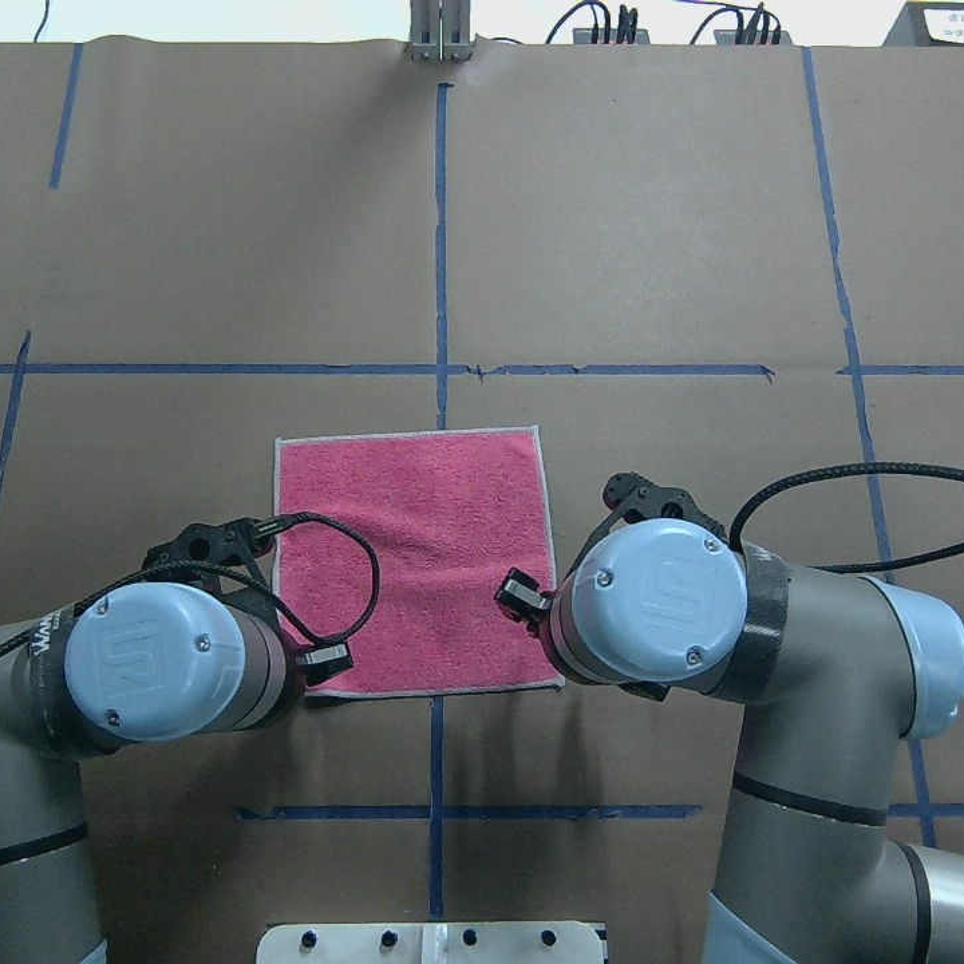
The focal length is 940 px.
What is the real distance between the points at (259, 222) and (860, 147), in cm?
63.4
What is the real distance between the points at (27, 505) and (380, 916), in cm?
47.3
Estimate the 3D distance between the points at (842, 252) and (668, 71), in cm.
28.3
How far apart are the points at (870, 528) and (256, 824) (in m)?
0.591
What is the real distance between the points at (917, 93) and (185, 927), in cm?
109.2
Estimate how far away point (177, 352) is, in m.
0.902
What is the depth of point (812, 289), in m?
0.933
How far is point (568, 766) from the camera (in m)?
0.768
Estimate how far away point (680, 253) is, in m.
0.944
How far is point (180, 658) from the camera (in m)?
0.448
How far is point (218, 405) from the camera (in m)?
0.888
